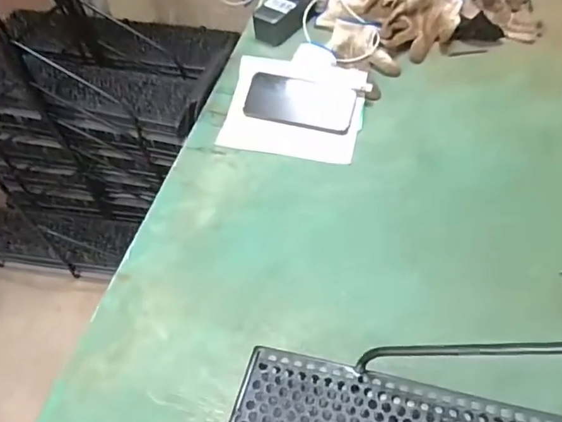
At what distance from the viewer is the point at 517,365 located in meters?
0.467

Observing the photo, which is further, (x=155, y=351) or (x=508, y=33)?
(x=508, y=33)

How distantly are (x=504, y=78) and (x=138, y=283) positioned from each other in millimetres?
648

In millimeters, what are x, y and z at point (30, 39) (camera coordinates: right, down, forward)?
(-599, -411, 1201)

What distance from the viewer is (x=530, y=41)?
0.831m

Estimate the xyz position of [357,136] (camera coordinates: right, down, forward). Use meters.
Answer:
(0.114, -0.111, 0.715)

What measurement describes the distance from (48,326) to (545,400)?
1125 millimetres

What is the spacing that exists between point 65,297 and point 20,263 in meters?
0.159

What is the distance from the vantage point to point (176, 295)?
1.814ft

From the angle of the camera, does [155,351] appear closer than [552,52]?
Yes

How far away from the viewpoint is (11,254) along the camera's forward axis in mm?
1309

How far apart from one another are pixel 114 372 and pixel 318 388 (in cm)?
21.3

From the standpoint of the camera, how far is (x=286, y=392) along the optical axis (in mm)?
416

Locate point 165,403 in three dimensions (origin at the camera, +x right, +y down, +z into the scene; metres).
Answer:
(-0.110, 0.184, 0.472)

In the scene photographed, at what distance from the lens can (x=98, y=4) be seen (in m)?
1.312

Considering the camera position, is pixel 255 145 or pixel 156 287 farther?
pixel 255 145

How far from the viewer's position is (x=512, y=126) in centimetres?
70.1

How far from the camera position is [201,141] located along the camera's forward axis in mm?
722

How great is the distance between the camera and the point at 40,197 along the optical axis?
4.359 ft

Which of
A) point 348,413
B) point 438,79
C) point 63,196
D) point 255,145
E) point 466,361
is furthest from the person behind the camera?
point 63,196

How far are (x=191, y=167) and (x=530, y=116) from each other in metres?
0.508

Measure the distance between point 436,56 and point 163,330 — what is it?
64.4 cm

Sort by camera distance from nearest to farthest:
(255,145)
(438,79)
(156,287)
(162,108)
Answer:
(156,287)
(255,145)
(438,79)
(162,108)
